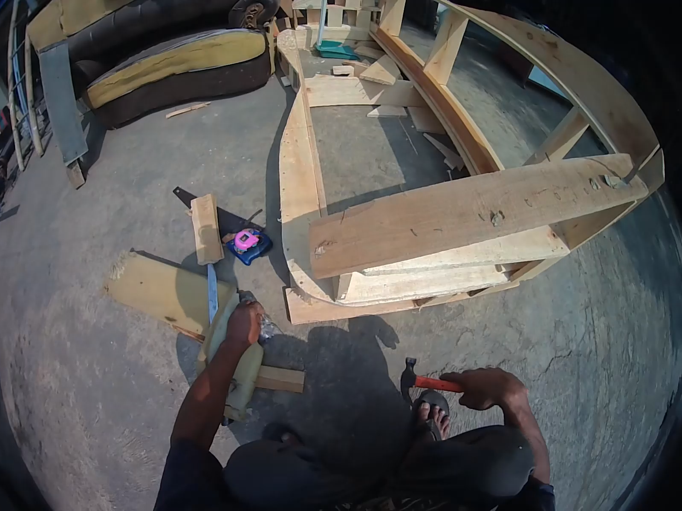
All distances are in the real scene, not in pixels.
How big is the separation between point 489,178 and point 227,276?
26.53 inches

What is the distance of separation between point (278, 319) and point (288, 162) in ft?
1.463

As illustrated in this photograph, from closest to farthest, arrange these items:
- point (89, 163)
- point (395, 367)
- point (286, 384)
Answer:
point (286, 384)
point (395, 367)
point (89, 163)

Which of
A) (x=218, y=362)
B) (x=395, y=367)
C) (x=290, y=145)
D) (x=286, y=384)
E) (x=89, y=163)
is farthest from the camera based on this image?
(x=89, y=163)

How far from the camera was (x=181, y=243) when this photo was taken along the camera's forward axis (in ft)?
2.413

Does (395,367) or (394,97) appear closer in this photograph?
(395,367)

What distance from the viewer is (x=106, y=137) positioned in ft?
3.066

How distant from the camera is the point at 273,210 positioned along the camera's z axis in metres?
0.807

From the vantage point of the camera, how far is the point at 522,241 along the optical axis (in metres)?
0.452

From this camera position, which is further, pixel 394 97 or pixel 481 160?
pixel 394 97

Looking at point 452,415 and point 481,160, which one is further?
point 481,160

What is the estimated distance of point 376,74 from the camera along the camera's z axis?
0.918m

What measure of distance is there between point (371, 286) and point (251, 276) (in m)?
0.361

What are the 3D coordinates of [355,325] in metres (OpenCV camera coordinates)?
(0.040, 0.190, 0.695)

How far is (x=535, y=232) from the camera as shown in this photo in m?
0.467

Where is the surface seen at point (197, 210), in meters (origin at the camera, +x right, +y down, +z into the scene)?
(-0.460, -0.149, 0.748)

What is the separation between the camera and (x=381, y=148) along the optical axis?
954mm

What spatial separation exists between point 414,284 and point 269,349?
1.317ft

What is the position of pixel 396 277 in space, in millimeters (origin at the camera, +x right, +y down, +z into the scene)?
(122, 48, 567)

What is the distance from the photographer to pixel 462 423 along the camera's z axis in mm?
596

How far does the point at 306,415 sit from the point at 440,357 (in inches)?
15.91

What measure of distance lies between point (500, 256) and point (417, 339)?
1.183 ft

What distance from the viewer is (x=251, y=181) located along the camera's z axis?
840 mm
